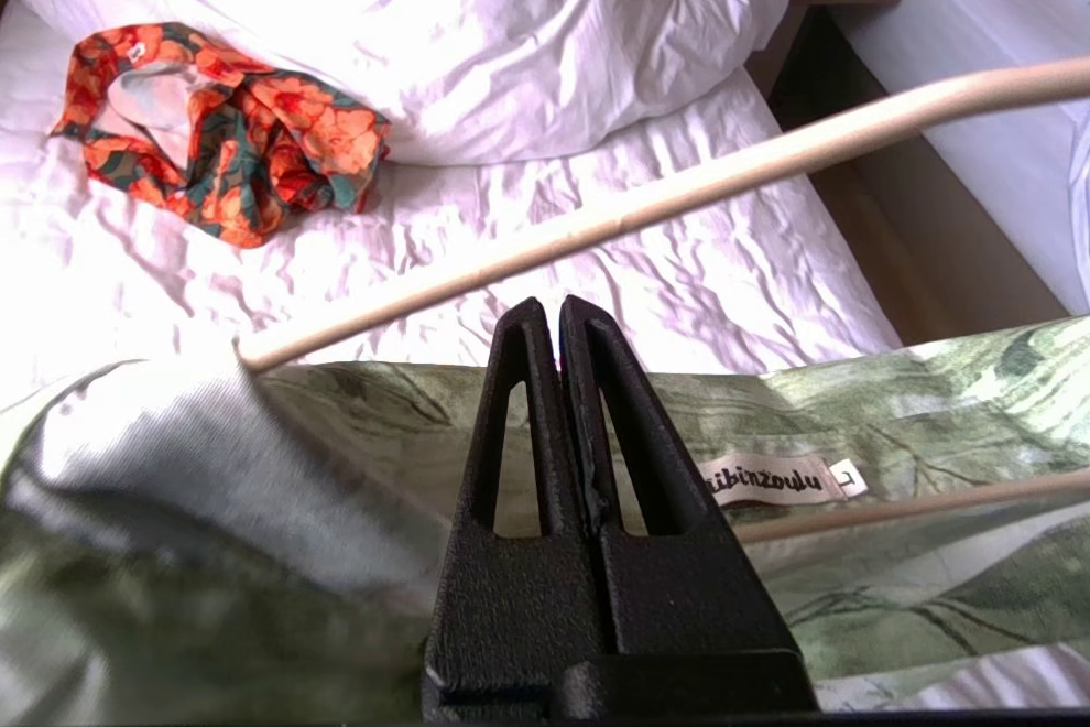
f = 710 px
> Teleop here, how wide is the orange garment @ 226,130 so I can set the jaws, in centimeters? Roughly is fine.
22 cm
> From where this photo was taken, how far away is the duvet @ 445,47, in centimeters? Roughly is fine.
86 cm
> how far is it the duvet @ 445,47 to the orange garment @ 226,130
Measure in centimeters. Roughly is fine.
28 cm
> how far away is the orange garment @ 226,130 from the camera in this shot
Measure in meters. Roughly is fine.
0.83 m
